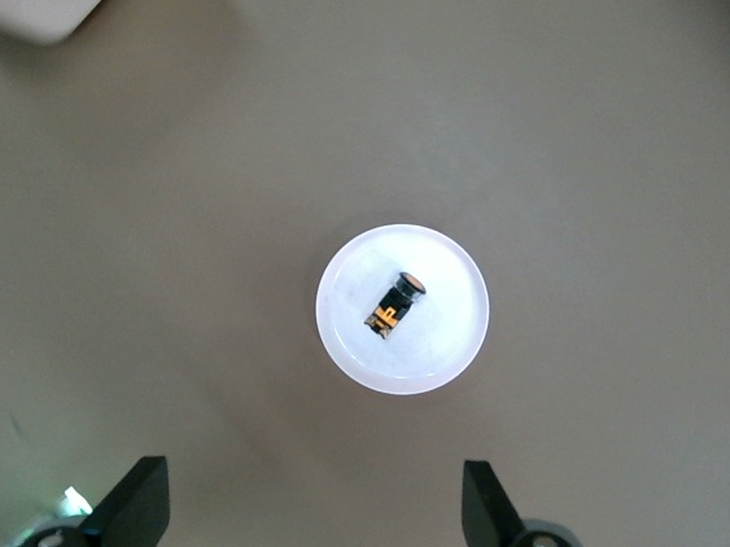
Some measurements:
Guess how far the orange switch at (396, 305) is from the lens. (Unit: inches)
20.8 inches, roughly.
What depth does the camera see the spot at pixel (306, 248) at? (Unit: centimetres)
I'd say 56.8 centimetres.
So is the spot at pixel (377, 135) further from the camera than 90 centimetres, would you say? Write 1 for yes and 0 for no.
0
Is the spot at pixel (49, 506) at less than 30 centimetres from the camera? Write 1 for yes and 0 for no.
0
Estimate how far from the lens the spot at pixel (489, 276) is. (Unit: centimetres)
Its depth is about 55.1 centimetres.
